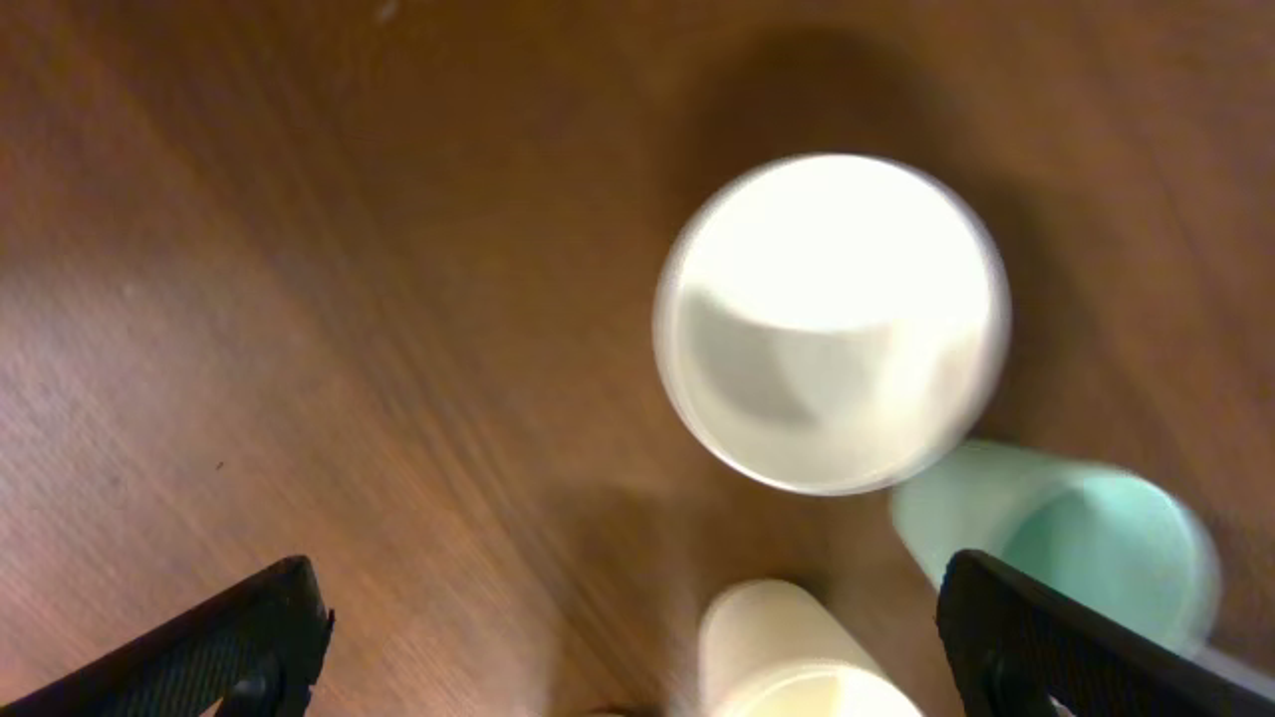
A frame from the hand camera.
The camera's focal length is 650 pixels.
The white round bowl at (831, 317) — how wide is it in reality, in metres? 0.155 metres
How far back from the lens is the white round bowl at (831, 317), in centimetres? 27.5 centimetres
